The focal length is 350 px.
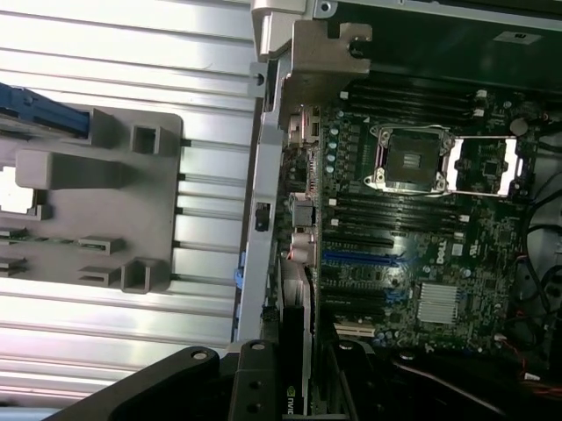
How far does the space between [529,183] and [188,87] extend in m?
0.405

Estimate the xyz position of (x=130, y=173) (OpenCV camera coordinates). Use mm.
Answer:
(-172, -47, 394)

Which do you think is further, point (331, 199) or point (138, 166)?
point (138, 166)

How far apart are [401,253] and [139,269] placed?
29.8cm

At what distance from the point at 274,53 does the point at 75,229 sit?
12.30 inches

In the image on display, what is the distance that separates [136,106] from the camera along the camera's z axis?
395 millimetres

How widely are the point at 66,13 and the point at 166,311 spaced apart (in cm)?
36.1

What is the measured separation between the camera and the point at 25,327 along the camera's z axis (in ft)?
1.356

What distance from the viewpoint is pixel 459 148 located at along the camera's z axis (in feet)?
1.219

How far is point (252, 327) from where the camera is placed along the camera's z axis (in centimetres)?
24.4

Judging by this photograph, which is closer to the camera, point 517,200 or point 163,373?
point 163,373

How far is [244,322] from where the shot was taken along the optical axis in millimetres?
244

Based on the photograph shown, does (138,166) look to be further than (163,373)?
Yes

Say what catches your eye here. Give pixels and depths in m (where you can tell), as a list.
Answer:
- CPU socket (408, 157): 0.383 m
- motherboard (421, 262): 0.395 m
- gripped gpu (295, 389)

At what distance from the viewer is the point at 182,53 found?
0.390m

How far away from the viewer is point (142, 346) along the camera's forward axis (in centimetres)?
41.6

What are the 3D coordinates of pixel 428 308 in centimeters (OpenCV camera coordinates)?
(17.0, 10.8, 39.4)

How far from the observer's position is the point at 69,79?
1.285 ft
